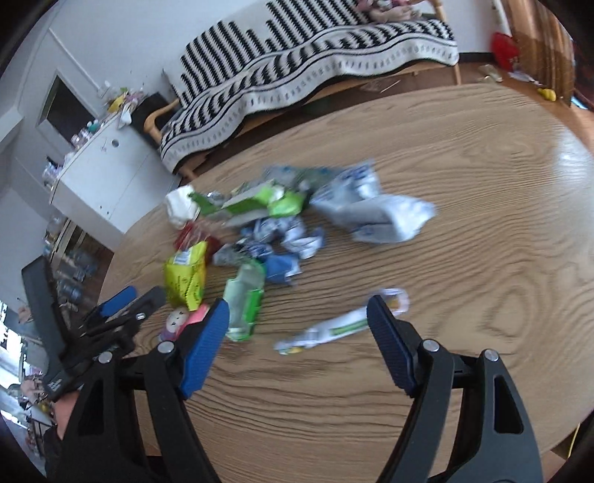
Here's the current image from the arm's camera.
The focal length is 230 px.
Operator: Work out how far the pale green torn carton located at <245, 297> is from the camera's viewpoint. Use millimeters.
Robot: About 212 millimeters from the camera.
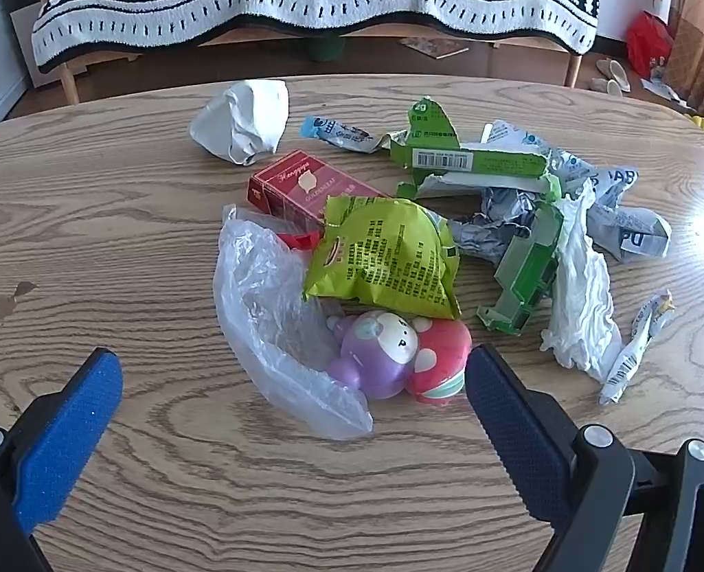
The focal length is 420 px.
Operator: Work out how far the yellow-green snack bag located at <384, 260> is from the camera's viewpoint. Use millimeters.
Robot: About 217 millimeters from the camera.
